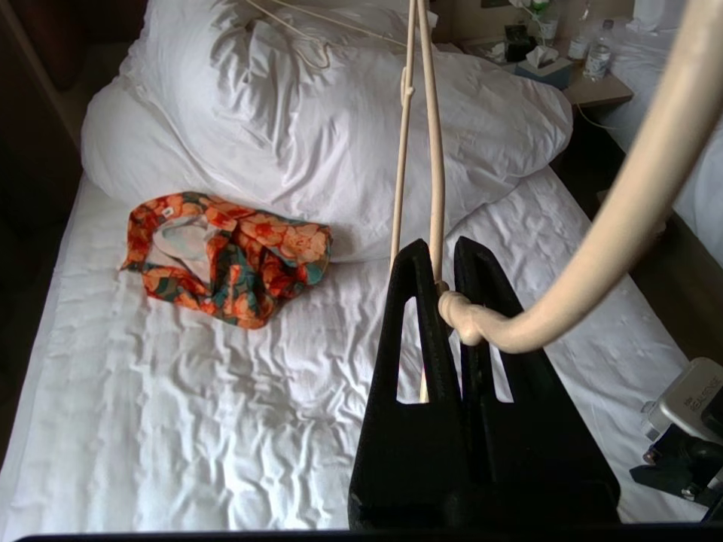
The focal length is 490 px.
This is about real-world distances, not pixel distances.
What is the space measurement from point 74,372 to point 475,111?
3.044 feet

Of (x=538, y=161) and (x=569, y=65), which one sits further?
(x=569, y=65)

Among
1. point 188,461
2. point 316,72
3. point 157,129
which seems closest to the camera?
point 188,461

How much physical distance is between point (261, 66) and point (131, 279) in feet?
1.687

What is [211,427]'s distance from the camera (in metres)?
0.825

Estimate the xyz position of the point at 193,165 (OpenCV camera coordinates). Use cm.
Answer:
(-34.9, -22.0, 105.1)

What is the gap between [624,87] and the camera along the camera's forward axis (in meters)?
1.628

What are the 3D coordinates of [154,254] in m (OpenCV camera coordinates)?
(-0.431, -0.033, 1.058)

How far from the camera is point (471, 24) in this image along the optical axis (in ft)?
6.107

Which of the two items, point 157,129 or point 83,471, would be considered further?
point 157,129

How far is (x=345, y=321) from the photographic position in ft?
3.110

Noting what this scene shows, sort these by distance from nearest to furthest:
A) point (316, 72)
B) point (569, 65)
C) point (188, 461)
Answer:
point (188, 461) < point (316, 72) < point (569, 65)

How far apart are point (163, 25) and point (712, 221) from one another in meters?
1.438

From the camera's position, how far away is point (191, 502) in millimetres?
749

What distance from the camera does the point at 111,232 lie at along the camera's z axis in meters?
1.156

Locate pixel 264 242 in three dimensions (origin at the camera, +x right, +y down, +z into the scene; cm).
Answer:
(-18.3, -5.4, 95.1)

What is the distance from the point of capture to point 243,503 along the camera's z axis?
740mm

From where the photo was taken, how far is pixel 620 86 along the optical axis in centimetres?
163.5

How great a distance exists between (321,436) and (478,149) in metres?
0.652

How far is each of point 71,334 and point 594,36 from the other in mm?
1839

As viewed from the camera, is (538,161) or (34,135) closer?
(538,161)

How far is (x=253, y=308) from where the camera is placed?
0.934 meters

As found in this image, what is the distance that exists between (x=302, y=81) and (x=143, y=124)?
390mm
